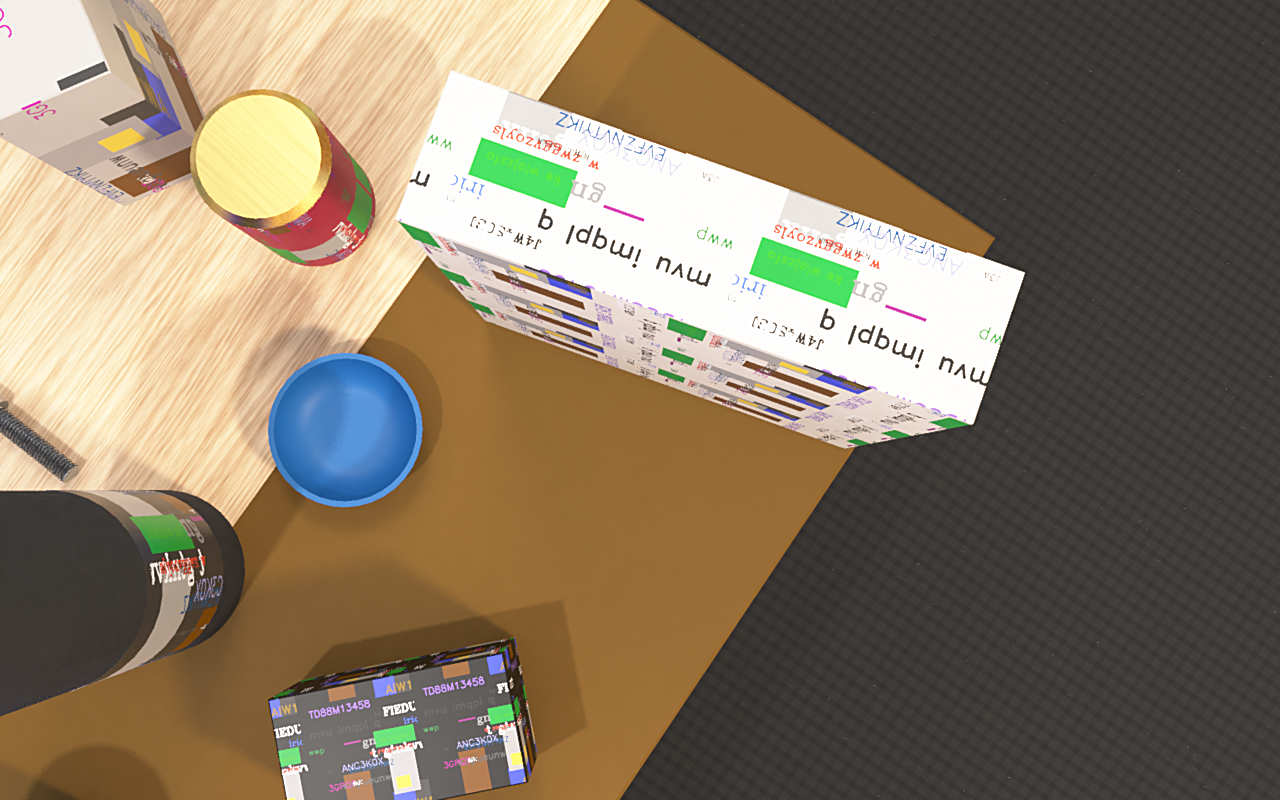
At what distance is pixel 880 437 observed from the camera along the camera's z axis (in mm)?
640

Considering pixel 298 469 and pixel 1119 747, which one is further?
pixel 1119 747

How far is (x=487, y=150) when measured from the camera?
484mm

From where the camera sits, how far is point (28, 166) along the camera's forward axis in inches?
30.69

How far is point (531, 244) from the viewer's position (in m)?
0.482

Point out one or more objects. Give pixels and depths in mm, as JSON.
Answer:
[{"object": "bolt", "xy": [35, 445], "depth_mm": 756}, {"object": "can", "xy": [282, 178], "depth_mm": 656}]

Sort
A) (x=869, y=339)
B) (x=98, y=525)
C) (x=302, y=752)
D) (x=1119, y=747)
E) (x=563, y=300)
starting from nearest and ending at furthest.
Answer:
(x=869, y=339), (x=563, y=300), (x=98, y=525), (x=302, y=752), (x=1119, y=747)

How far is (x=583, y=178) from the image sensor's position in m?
0.484

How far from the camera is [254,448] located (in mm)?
770

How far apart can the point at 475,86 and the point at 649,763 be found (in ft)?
3.387

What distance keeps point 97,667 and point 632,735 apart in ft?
0.957

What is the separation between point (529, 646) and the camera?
0.765m

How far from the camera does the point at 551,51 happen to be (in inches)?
30.90

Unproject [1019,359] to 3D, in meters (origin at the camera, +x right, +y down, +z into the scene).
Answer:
(0.383, -0.041, 1.430)

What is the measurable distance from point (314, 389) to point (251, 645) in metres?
0.142

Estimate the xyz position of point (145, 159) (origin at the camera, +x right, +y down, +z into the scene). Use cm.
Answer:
(-25.3, -12.3, 72.4)

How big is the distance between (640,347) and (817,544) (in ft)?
2.733

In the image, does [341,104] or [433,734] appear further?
[341,104]
